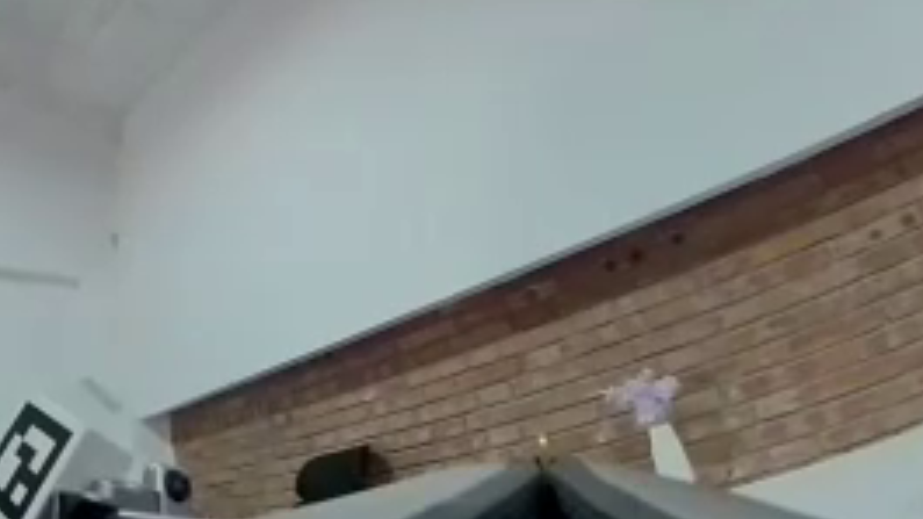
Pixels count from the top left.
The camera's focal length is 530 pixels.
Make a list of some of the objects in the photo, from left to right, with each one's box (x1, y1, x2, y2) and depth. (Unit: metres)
black office chair: [293, 442, 394, 509], 1.540 m
white flower vase: [648, 421, 693, 481], 1.130 m

